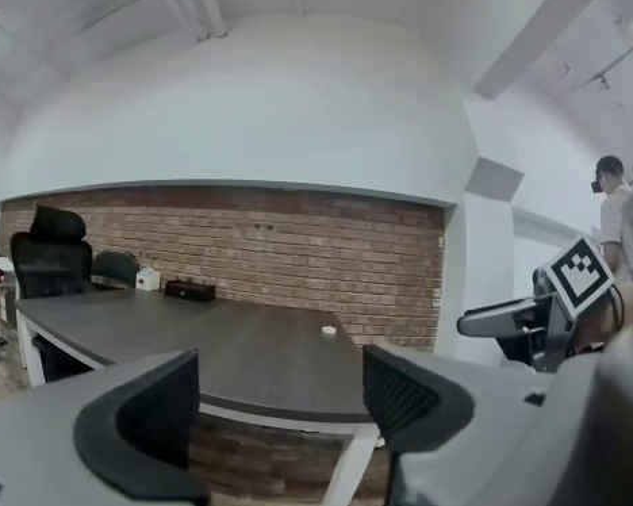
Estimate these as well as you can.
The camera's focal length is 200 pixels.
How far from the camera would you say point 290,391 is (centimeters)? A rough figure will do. It's roughly 34 cm from the lens.
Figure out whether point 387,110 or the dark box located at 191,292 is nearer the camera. Going with the dark box located at 191,292.
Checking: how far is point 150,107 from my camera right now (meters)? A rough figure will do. About 0.99 m from the camera.
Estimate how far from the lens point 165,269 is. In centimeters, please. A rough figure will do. 105 cm from the camera.
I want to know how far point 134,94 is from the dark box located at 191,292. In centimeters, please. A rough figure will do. Roughly 169 cm.
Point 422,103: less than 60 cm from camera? no
